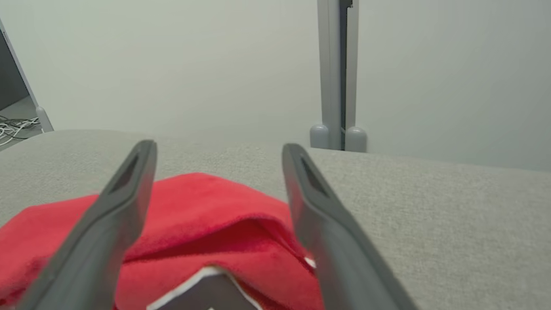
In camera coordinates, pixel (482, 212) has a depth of 27.2 centimeters.
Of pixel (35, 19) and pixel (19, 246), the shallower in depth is pixel (19, 246).
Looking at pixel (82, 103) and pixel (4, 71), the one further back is pixel (4, 71).
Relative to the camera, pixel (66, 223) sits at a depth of 13.0 centimeters.
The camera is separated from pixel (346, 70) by 62.0 centimeters.
